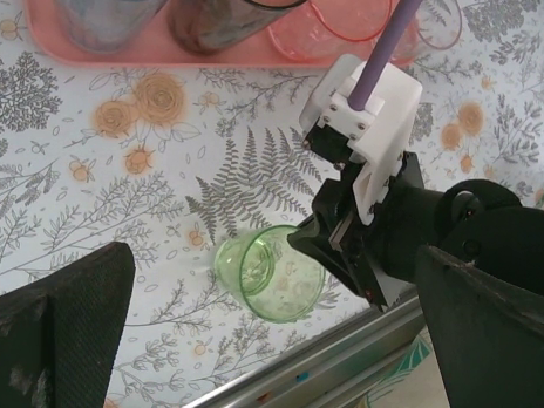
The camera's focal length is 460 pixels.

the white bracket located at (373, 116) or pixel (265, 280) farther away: pixel (265, 280)
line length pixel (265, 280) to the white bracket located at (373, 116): 218 mm
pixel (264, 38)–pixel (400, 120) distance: 247 mm
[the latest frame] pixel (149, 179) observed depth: 382 mm
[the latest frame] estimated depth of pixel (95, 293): 119 mm
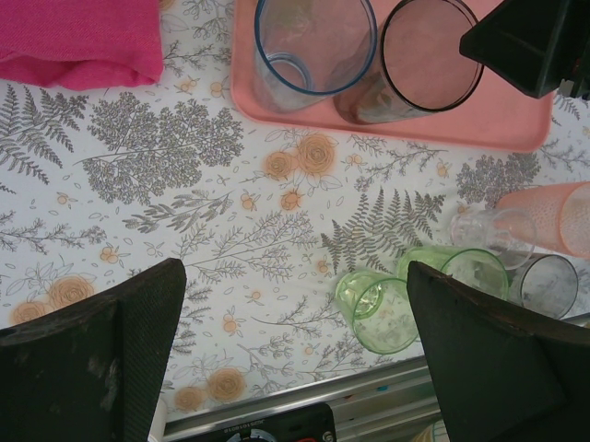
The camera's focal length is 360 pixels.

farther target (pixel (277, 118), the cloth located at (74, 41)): pixel (277, 118)
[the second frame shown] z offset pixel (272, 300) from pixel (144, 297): 282 mm
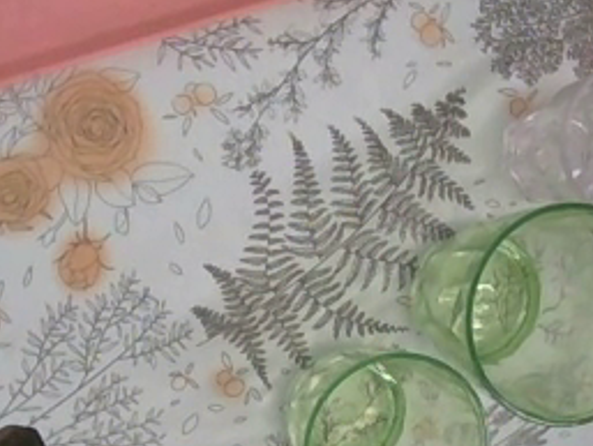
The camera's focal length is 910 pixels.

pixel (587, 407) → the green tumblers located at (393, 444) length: 99 mm
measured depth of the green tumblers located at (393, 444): 403 mm
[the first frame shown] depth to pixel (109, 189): 368 mm
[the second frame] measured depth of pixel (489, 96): 421 mm
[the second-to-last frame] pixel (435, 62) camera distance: 284 mm
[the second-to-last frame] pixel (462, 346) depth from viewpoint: 99 mm
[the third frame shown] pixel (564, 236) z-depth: 357 mm
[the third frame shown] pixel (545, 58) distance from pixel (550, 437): 180 mm
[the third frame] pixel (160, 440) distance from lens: 387 mm
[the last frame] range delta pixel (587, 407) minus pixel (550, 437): -93 mm
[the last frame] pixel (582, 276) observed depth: 365 mm
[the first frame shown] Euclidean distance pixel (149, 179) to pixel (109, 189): 33 mm
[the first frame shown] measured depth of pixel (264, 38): 425 mm
